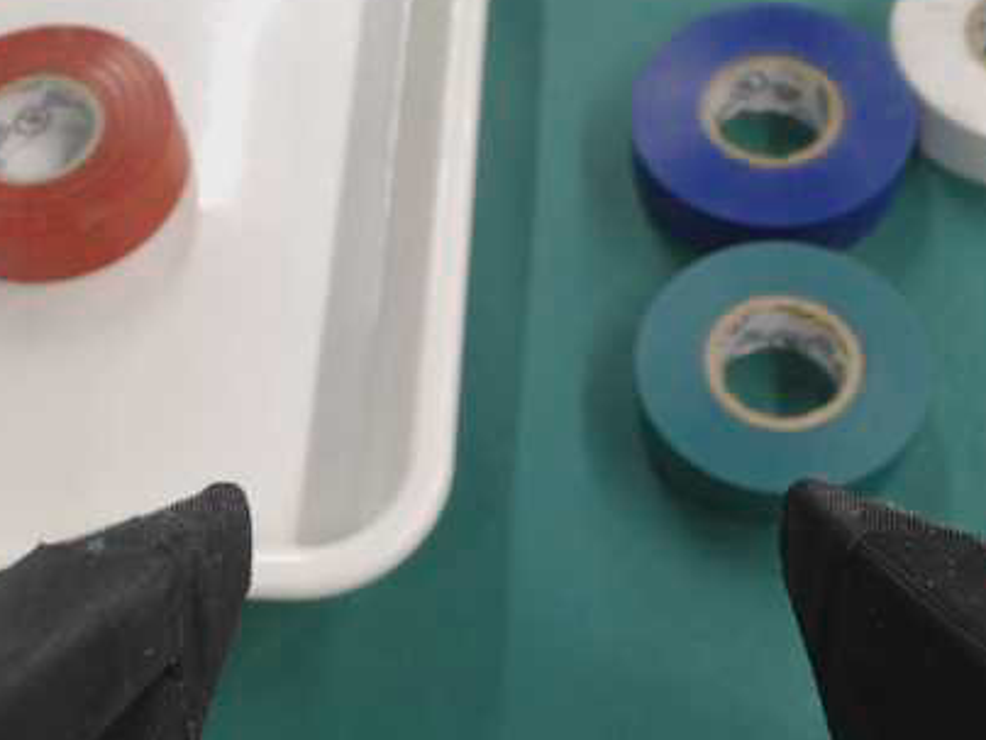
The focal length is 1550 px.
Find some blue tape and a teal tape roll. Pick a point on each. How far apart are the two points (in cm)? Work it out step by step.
Blue tape: pixel (706, 191), depth ~ 40.3 cm
Teal tape roll: pixel (750, 299), depth ~ 38.8 cm
Difference across the image ~ 3.1 cm
Depth difference = 40.3 - 38.8 = 1.5 cm
Straight-line distance = sqrt(difference across the image**2 + depth difference**2) = sqrt(3.1**2 + 1.5**2) = 3.4 cm
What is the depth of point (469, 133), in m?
0.39
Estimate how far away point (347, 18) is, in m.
0.46
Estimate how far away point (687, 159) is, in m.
0.41
